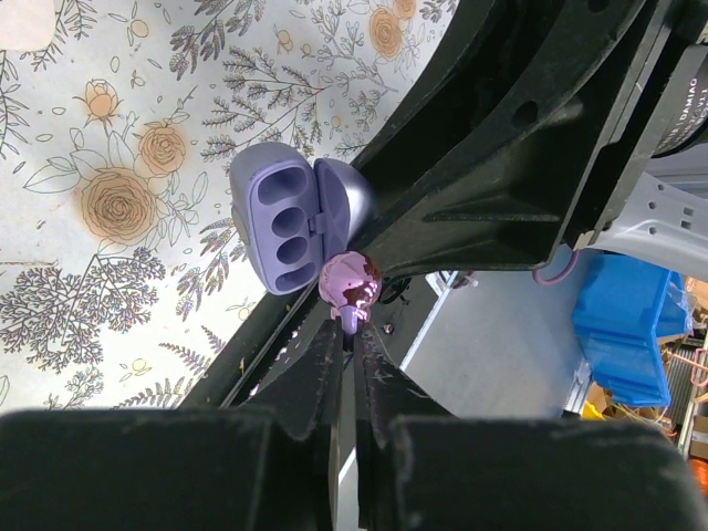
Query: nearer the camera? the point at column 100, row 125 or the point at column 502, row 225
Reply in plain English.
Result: The point at column 502, row 225 is closer to the camera.
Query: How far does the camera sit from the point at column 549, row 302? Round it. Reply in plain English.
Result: 66 centimetres.
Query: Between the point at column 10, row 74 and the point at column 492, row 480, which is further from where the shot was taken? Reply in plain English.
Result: The point at column 10, row 74 is the more distant one.
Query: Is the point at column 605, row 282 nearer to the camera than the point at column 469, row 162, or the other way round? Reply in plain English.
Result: It's the point at column 469, row 162.
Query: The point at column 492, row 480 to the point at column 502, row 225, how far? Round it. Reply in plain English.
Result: My estimate is 16 centimetres.
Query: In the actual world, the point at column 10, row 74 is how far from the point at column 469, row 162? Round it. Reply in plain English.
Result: approx 22 centimetres
